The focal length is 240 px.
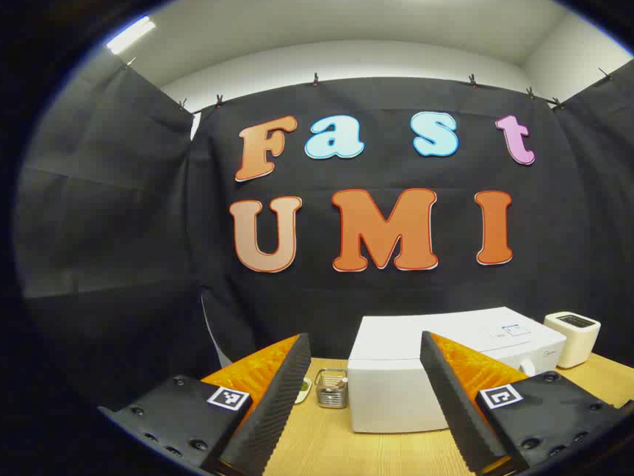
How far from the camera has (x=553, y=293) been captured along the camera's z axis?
562 mm

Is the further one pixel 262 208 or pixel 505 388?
pixel 262 208

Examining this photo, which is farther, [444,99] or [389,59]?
[389,59]

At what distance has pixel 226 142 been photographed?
3.246ft

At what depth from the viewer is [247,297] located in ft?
2.972

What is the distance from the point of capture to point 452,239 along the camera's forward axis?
0.705 meters

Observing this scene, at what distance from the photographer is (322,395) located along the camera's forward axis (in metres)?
0.477

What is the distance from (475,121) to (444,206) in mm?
486

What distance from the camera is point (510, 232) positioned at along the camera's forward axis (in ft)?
2.128

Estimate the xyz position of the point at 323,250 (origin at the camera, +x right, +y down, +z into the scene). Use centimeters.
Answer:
(2.2, 4.9, 80.8)

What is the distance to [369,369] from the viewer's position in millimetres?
307

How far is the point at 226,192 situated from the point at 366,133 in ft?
2.089

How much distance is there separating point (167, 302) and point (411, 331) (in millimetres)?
872

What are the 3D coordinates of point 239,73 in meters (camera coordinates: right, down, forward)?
(-0.548, -1.128, 1.062)

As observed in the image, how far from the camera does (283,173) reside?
883 millimetres

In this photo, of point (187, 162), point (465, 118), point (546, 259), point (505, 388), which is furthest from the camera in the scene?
point (187, 162)

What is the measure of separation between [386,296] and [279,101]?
1.089 meters

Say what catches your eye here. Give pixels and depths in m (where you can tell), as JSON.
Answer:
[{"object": "wooden table", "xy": [361, 460]}, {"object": "white toaster", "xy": [574, 338]}, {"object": "white microwave oven", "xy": [397, 387], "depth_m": 0.290}, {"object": "small wire basket", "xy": [331, 388]}]
